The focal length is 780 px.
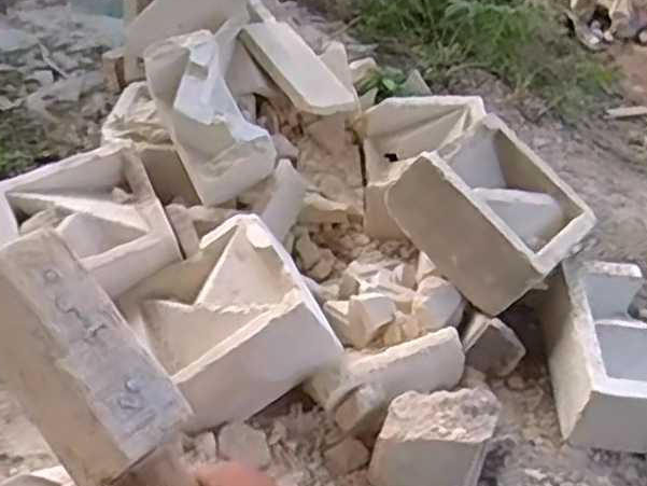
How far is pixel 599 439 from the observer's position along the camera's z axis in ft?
2.905

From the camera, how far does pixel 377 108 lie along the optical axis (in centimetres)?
120.9

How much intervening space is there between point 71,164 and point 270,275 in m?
0.325

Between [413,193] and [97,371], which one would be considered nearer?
[97,371]

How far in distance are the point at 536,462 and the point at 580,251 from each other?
0.363 meters

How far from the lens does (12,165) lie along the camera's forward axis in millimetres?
1141

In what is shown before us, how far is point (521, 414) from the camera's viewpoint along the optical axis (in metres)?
0.906

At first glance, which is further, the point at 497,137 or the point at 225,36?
the point at 225,36

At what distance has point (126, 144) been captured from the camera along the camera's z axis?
3.403ft

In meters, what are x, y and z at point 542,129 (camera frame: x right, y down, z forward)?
(0.361, -0.187, 1.303)

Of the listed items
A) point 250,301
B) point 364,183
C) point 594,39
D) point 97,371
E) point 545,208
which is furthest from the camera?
point 594,39

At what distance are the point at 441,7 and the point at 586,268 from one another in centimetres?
76.2

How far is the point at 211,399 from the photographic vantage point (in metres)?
0.838

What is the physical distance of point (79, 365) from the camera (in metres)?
0.410

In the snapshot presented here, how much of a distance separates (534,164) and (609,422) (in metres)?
0.334

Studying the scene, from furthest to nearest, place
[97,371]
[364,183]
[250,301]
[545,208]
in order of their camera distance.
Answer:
[364,183] > [545,208] > [250,301] > [97,371]

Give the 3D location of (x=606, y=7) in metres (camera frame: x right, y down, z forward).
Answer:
(0.734, -0.612, 2.054)

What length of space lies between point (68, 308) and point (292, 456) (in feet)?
1.533

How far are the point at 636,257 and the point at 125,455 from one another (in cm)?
86.4

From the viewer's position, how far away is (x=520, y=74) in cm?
142.8

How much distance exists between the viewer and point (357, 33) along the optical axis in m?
1.488

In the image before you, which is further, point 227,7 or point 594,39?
point 594,39

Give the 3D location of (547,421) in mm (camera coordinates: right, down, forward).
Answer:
(257, 206, 902)
